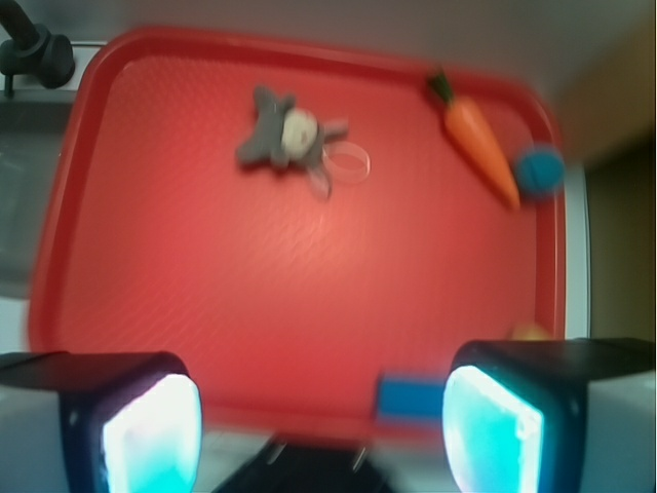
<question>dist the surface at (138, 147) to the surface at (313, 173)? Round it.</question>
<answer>roughly 6 in</answer>
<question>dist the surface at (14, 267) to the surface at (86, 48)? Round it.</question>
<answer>roughly 8 in</answer>
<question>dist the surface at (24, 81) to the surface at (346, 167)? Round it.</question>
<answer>roughly 12 in</answer>
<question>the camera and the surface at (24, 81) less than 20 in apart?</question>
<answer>Yes.</answer>
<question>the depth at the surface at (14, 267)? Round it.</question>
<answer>Around 10 in.</answer>
